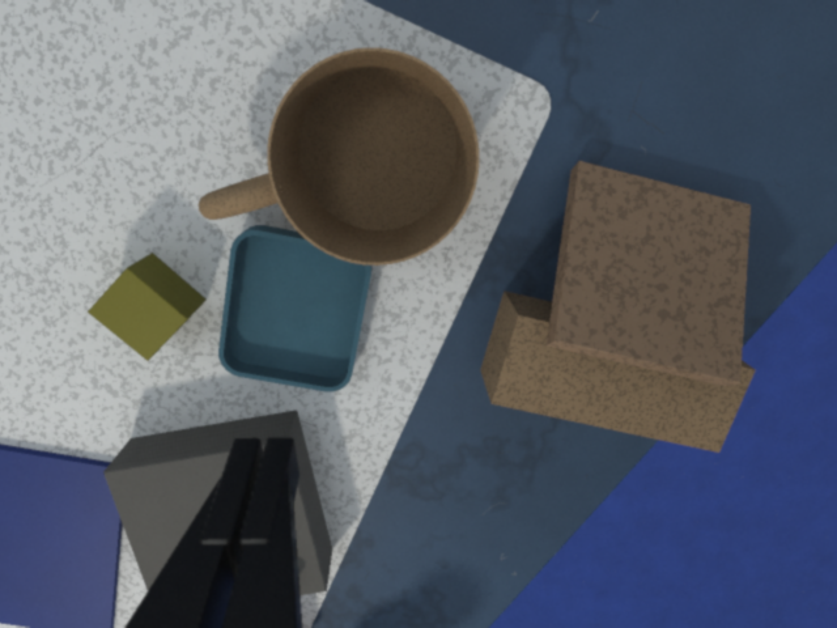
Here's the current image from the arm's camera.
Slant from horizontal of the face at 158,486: 0°
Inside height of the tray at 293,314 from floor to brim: 1 centimetre
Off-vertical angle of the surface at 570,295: 58°
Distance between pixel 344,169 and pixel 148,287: 9 centimetres
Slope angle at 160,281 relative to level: 90°
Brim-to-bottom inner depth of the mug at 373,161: 5 centimetres
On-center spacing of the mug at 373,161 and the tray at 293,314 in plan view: 8 centimetres
